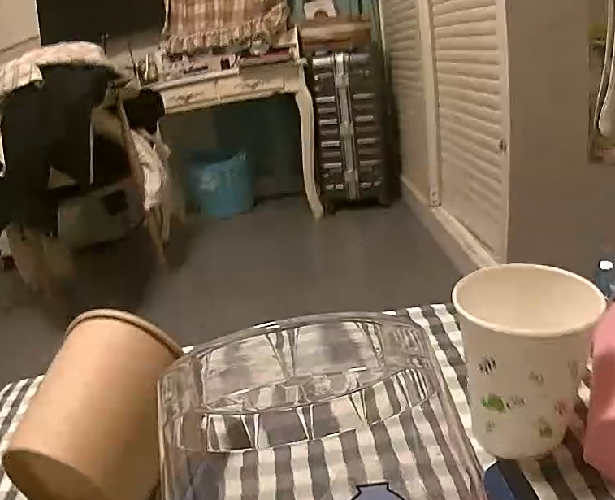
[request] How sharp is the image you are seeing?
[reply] The image is somewhat soft and grainy, with blur in places.
[request] what depth is the spot at pixel column 186, row 68 at
Report lengths in m.
[reply] around 2.164 m
[request] What is the true 3D distance from the brown paper cup near column 83, row 418 to the spot at pixel column 481, row 174? Report lengths in m.
[reply] around 1.389 m
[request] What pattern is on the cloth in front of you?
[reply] A checked pattern
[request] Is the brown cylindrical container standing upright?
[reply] No, it is tipped over at an angle.
